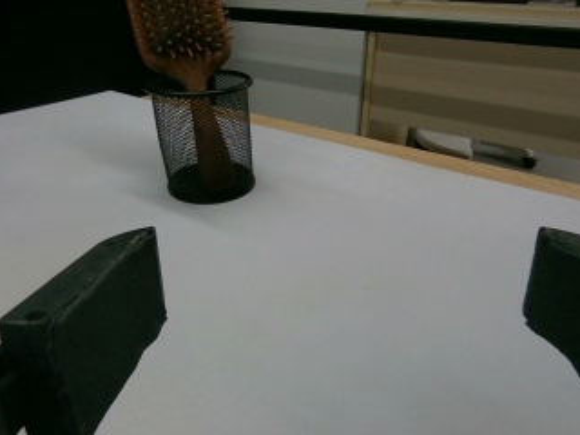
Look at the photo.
**Does point column 345, row 386 sit beyond the 100 mm mark from the camera?**
yes

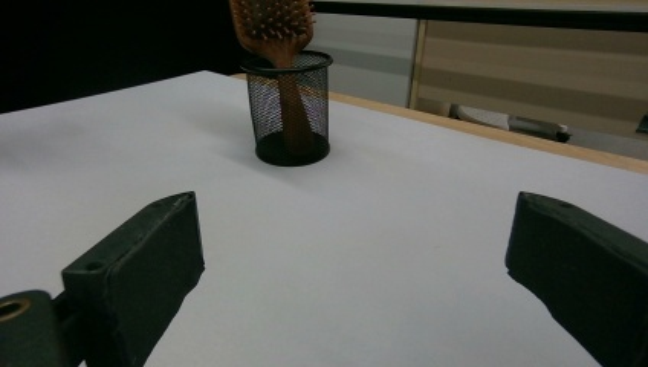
**Does point column 489, row 81 sit beyond the 900 mm mark from the camera?**
yes

